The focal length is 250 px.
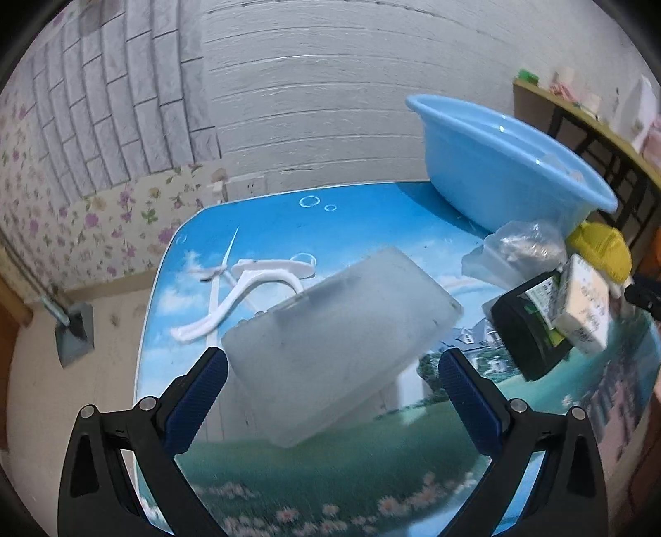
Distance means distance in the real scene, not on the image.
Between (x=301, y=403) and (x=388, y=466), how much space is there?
54 mm

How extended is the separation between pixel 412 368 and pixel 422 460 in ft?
0.172

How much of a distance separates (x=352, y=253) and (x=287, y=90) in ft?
1.710

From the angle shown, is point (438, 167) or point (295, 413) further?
point (438, 167)

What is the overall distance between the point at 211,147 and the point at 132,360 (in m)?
0.748

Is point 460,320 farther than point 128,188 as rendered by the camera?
No

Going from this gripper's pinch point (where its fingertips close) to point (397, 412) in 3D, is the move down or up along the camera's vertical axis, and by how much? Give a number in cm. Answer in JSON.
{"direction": "down", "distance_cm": 3.5}

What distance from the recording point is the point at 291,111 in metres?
0.517

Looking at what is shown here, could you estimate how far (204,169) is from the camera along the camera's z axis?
1.894 feet

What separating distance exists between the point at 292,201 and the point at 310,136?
448 millimetres

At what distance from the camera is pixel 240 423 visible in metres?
0.109

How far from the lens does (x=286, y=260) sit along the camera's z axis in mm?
168

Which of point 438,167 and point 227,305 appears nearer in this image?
point 227,305

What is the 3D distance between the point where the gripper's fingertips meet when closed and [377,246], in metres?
0.092

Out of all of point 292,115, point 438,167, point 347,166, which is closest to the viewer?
point 438,167

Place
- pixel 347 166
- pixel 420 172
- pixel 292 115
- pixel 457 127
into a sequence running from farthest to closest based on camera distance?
pixel 420 172
pixel 347 166
pixel 292 115
pixel 457 127

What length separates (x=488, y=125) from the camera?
0.264m

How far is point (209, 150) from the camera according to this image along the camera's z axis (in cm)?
54.1

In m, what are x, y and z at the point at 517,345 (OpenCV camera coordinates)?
(0.114, 0.043, 0.121)

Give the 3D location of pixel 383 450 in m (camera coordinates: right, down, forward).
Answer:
(0.025, 0.085, 0.100)

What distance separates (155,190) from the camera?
570 millimetres

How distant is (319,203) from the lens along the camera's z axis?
23.4 centimetres

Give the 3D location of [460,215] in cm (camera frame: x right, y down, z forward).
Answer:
(12.7, -6.1, 22.5)

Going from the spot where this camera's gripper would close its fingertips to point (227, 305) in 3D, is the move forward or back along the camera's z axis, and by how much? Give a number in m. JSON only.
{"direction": "forward", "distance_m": 0.020}

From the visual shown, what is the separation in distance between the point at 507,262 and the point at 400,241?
0.089 metres

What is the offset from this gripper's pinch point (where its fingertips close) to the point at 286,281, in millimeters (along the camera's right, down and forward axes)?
(-29, -32, 32)

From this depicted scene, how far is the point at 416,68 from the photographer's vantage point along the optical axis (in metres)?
0.462
